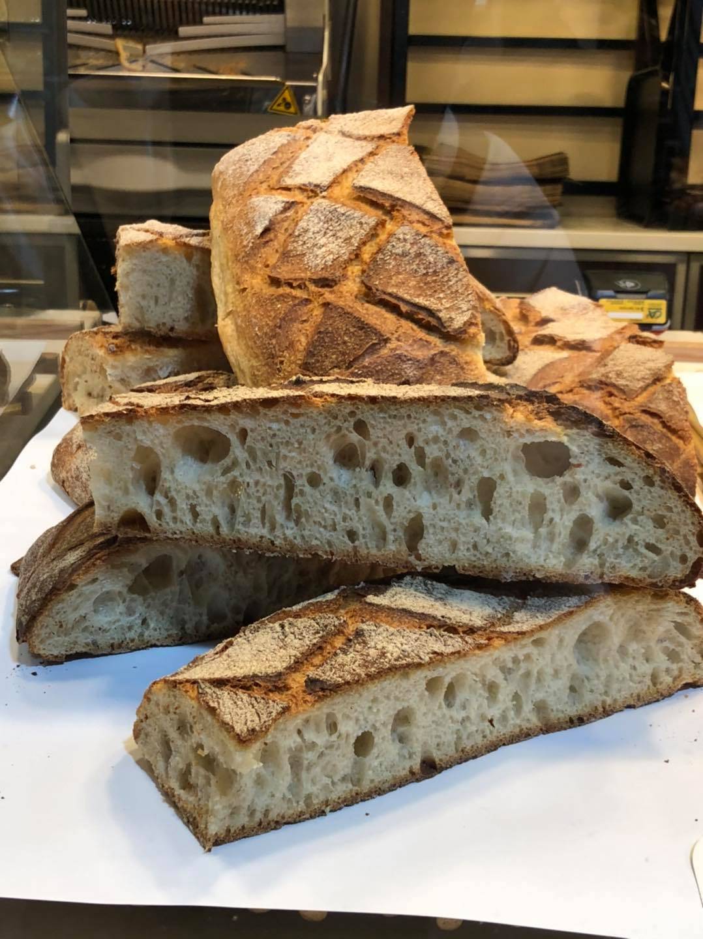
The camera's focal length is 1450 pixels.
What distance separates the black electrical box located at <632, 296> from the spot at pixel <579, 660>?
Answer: About 0.69 m
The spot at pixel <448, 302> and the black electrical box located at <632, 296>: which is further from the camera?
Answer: The black electrical box located at <632, 296>
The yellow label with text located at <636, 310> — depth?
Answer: About 1.83 m
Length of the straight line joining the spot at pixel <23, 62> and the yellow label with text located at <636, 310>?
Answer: About 0.82 m
